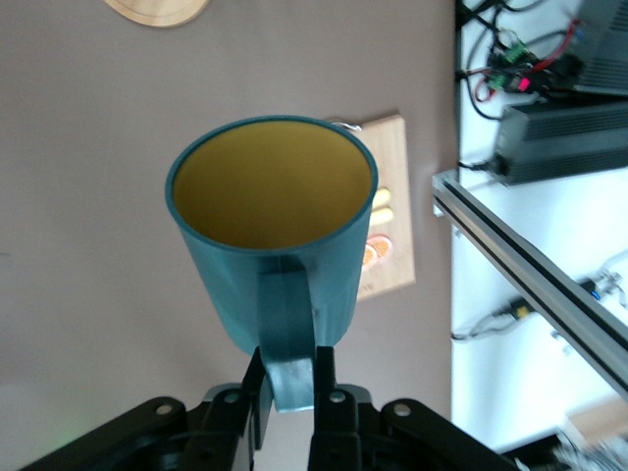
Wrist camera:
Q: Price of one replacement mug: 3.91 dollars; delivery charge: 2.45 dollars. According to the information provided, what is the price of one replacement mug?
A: The price of one replacement mug is 3.91 dollars.
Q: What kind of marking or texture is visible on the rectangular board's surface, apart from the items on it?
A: A light wood grain.
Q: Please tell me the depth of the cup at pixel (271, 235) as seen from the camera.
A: 0.218 meters
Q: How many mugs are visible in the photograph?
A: One mug.
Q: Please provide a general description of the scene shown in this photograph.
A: A black robotic gripper is positioned at the handle of a blue mug with a yellow interior, above a plain greyish surface. A wooden board bearing what appear to be food pieces lies partly behind the mug. On the right, a metal bar crosses a white area containing electronic devices and cables.
